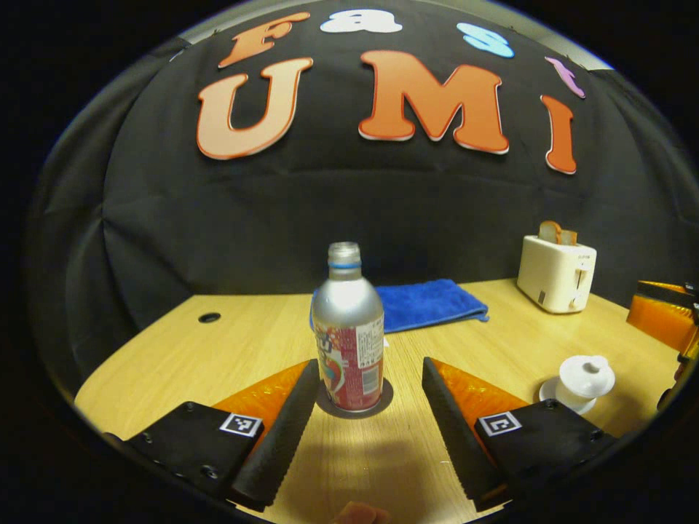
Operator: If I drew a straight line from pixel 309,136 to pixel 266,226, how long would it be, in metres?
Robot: ~0.175 m
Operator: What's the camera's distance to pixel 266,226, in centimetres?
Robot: I'd say 35.7 cm.
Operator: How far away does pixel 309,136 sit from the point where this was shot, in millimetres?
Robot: Somewhere near 297 mm.
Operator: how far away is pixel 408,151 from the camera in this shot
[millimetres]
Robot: Close to 309 mm.
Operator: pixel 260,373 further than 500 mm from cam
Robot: no
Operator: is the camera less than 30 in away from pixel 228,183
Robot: yes
